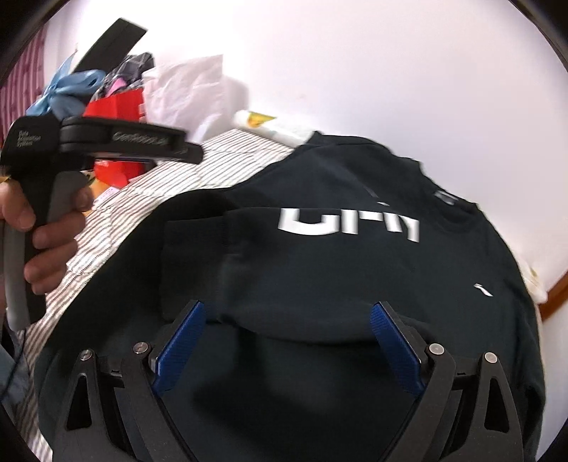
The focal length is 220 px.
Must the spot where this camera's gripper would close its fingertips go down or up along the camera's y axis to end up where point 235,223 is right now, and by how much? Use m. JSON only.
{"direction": "up", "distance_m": 0.055}

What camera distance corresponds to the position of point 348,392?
0.125 meters

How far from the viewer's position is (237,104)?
41.3 cm

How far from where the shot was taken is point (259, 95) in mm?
402

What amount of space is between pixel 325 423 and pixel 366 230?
0.616ft

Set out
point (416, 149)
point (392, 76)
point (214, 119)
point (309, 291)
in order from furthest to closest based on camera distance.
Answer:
point (214, 119) > point (416, 149) > point (392, 76) > point (309, 291)

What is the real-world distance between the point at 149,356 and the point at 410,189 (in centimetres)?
39.1

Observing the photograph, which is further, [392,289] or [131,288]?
[392,289]

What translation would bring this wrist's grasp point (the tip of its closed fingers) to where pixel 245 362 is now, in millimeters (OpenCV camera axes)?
(-28, 45, 3)

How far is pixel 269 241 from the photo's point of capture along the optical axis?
0.195 metres

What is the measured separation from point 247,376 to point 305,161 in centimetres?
26.7

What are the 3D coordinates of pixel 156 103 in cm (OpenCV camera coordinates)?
(-27.6, -29.8, 33.8)

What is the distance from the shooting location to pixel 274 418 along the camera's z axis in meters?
0.108

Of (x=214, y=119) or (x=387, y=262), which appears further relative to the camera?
(x=214, y=119)

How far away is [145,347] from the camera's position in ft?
0.214

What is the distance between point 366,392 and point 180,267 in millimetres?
179

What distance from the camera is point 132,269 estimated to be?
15.3cm

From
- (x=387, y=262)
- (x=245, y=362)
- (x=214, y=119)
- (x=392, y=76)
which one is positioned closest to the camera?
(x=245, y=362)

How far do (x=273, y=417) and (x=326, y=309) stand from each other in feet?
0.297

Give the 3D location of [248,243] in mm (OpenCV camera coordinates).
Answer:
(-32, 0, 190)

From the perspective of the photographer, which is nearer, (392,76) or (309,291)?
(309,291)

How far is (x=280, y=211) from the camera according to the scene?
217mm

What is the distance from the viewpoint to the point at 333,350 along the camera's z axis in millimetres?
146

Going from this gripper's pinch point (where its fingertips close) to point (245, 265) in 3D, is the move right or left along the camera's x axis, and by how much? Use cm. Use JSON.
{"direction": "left", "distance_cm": 3.4}

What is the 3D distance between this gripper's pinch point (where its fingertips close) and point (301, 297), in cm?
3.9

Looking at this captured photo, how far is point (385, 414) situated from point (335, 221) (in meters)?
0.188

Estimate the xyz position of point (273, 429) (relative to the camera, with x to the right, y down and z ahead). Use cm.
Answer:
(-0.7, 12.0, 10.3)
